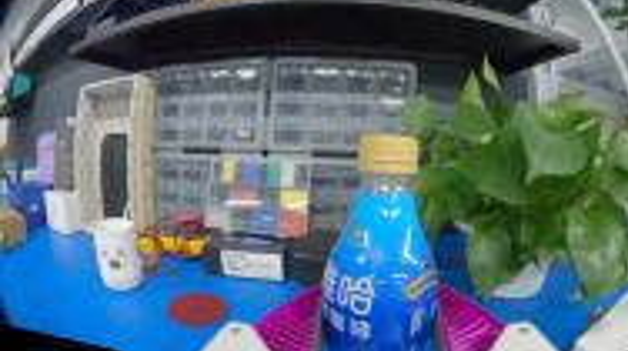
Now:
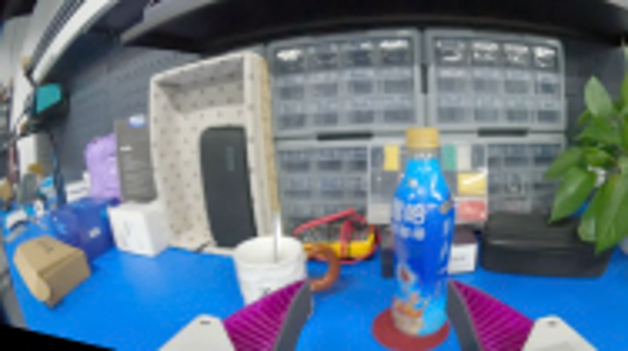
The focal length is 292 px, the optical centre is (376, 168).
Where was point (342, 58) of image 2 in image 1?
[207, 83]
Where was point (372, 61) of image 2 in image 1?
[229, 86]
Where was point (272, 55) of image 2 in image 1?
[160, 77]
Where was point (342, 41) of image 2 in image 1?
[210, 68]
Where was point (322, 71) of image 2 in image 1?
[191, 94]
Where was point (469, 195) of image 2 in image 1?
[289, 211]
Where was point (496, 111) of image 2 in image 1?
[332, 134]
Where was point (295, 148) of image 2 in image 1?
[167, 158]
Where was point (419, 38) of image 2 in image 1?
[267, 66]
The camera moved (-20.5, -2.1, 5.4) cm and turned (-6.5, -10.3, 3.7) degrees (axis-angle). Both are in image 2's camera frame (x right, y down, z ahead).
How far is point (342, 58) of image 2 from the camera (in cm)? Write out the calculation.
In image 1: (207, 83)
Lens distortion: too large to triangulate
Depth ≈ 48.9 cm
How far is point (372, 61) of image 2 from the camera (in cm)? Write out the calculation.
In image 1: (229, 86)
Lens distortion: too large to triangulate
Depth ≈ 48.6 cm
